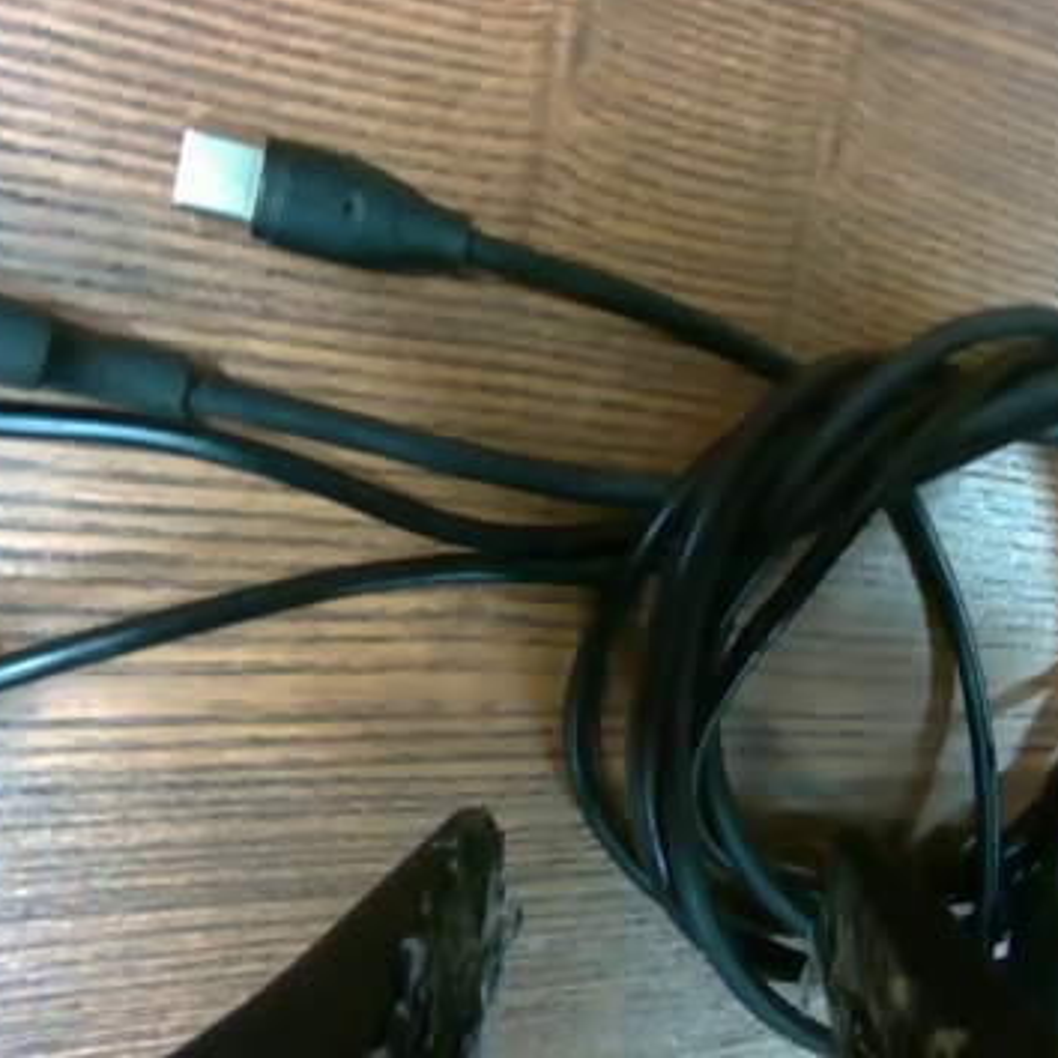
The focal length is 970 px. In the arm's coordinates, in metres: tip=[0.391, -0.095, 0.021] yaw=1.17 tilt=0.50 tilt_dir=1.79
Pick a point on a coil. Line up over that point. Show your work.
Coil: pixel (972, 551)
Spot straight below the gripper: (563, 742)
Error right in the image ~ 0.067 m
Error up in the image ~ 0.020 m
Image right, in the arm's axes = (cos(yaw), sin(yaw)) = (cos(1.17), sin(1.17)) = (0.390, 0.921)
Image up, in the arm's axes = (-sin(yaw), cos(yaw)) = (-0.921, 0.390)
Move = error right * image right + error up * image up = 0.067 * (0.390, 0.921) + 0.020 * (-0.921, 0.390) = (0.008, 0.070) m
Goal = tip + move = (0.391, -0.095) + (0.008, 0.070) = (0.399, -0.025) m
Length of the move = sqrt(0.008**2 + 0.070**2) = 0.070 m
Lined up to begin with (within 0.02 m)? 0.070 >= 0.02, so no
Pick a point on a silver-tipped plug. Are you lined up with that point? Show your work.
Silver-tipped plug: pixel (228, 180)
Spot straight below the gripper: (563, 742)
Error right in the image ~ -0.035 m
Error up in the image ~ 0.065 m
Image right, in the arm's axes = (cos(yaw), sin(yaw)) = (cos(1.17), sin(1.17)) = (0.390, 0.921)
Image up, in the arm's axes = (-sin(yaw), cos(yaw)) = (-0.921, 0.390)
Move = error right * image right + error up * image up = -0.035 * (0.390, 0.921) + 0.065 * (-0.921, 0.390) = (-0.074, -0.007) m
Goal = tip + move = (0.391, -0.095) + (-0.074, -0.007) = (0.317, -0.102) m
Length of the move = sqrt((-0.074)**2 + (-0.007)**2) = 0.074 m
Lined up (within 0.02 m)? 0.074 >= 0.02, so no
